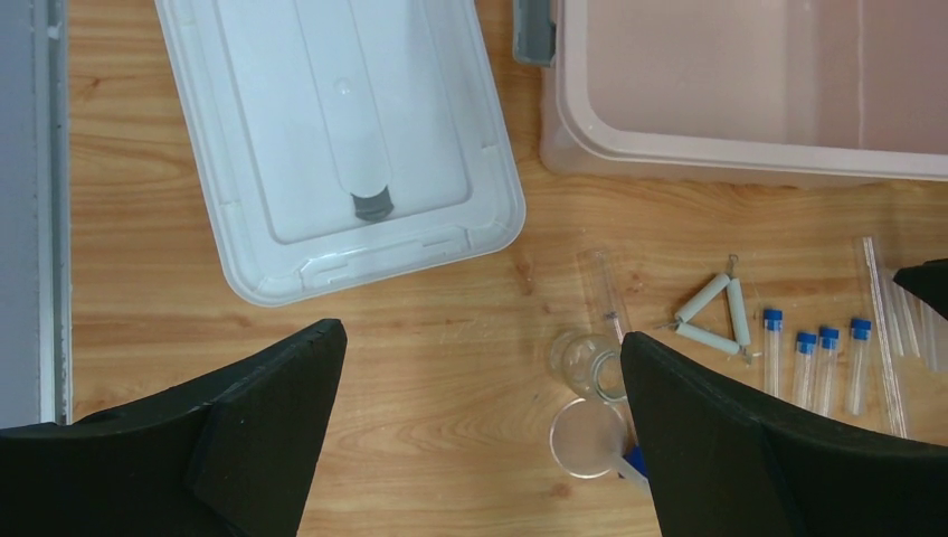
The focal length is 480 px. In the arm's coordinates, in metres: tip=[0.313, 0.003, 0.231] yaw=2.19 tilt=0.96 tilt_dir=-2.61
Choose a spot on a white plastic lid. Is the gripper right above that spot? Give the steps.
White plastic lid: pixel (360, 184)
Where the gripper would land: (445, 321)
Offset right in the picture ≈ -0.066 m
Offset up in the picture ≈ 0.100 m
Picture right, in the arm's axes = (cos(yaw), sin(yaw)) = (cos(2.19), sin(2.19)) = (-0.580, 0.814)
Picture up, in the arm's axes = (-sin(yaw), cos(yaw)) = (-0.814, -0.580)
Move = offset right * picture right + offset up * picture up = -0.066 * (-0.580, 0.814) + 0.100 * (-0.814, -0.580) = (-0.043, -0.112) m
Target = tip + move = (0.313, 0.003) + (-0.043, -0.112) = (0.270, -0.109) m
Distance to move = sqrt((-0.043)^2 + (-0.112)^2) = 0.120 m
Lined up (within 0.02 m)? 0.120 >= 0.02, so no
